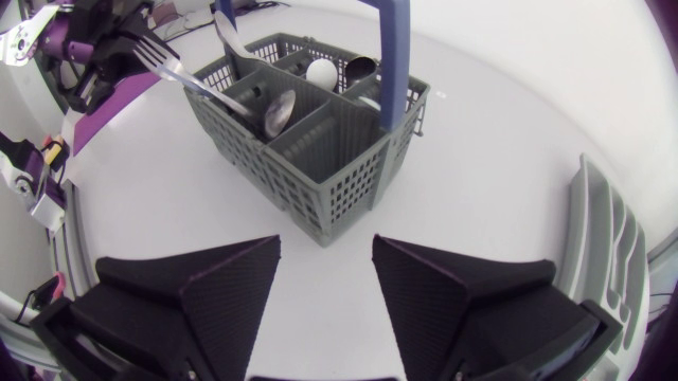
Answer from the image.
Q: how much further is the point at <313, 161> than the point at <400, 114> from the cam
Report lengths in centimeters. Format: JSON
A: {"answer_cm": 5.7}
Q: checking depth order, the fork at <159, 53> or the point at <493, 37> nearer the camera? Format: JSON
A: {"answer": "fork at <159, 53>"}
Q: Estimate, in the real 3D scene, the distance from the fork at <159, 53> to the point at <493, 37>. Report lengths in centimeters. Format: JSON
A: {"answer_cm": 67.2}
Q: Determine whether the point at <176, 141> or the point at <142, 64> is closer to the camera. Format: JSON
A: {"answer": "point at <142, 64>"}
